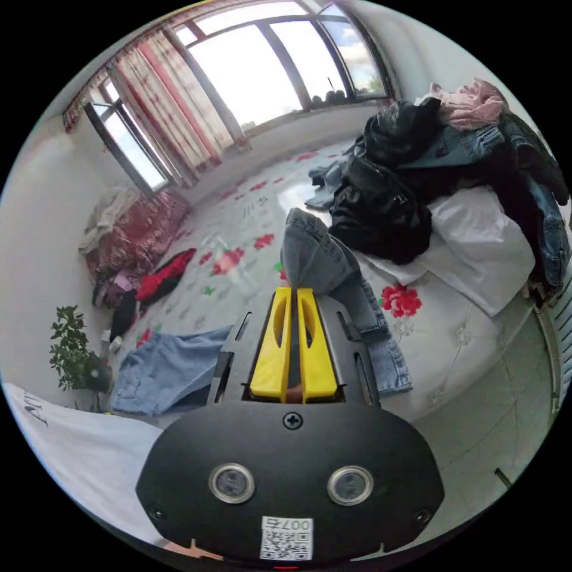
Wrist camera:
Operator: The surface at (174, 241) — depth?
Options: 109 cm | 232 cm
Robot: 109 cm
Operator: From this vantage point, how far off is the surface at (425, 369)?
Options: 18 cm | 12 cm
Robot: 18 cm
Operator: what depth is the surface at (285, 142) at
Options: 76 cm | 115 cm
Robot: 115 cm
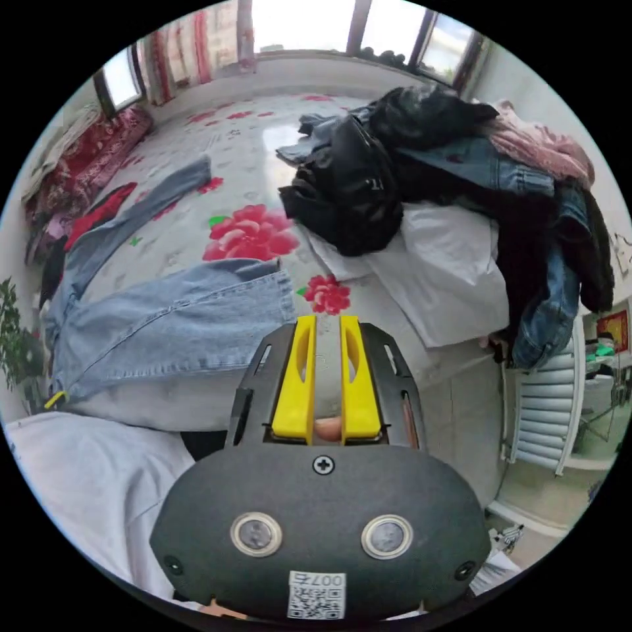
Operator: The surface at (397, 223) — depth?
Options: 14 cm | 25 cm
Robot: 25 cm
Operator: From this vantage point, how far off is the surface at (205, 239)?
Options: 31 cm | 17 cm
Robot: 31 cm
Operator: what depth is the surface at (378, 195) at
Options: 47 cm | 12 cm | 24 cm
Robot: 24 cm
